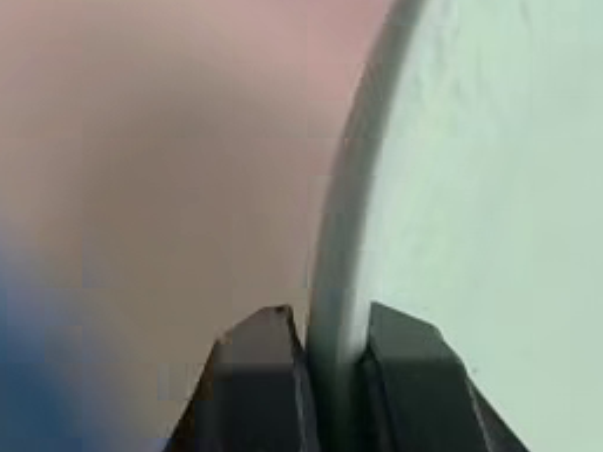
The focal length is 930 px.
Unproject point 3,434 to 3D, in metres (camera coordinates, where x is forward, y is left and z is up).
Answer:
(0.173, 0.057, -0.040)

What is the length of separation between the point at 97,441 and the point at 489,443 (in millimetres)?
131

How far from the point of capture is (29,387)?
186mm

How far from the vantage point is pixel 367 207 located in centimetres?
8.7

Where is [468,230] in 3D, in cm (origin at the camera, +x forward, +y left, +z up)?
(12.8, -2.2, -0.1)

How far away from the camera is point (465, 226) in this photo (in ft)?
0.42

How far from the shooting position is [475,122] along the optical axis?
0.427ft

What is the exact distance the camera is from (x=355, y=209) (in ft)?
0.29

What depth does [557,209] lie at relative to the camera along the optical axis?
14.0 cm

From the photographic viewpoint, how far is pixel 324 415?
0.08 m

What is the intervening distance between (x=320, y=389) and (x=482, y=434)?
1.6 cm

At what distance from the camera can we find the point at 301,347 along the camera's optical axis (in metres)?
0.09

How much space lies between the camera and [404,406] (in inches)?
2.99

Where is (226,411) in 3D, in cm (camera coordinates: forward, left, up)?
(7.4, 0.6, -1.5)
